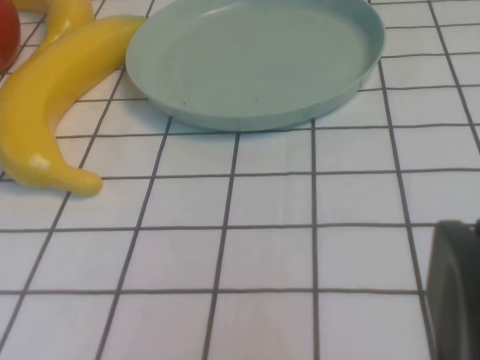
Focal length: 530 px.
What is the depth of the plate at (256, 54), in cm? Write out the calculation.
Actual size ~ 18.1 cm
Opposite edges: (126, 67), (383, 43)
Size in the image = sqrt((383 - 126)**2 + (67 - 43)**2) = 258 px
Depth = focal length * actual size / size in the image = 530 * 18.1 / 258 = 37.2 cm
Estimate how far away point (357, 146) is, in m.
0.33
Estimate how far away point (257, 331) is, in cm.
24.3
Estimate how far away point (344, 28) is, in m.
0.42
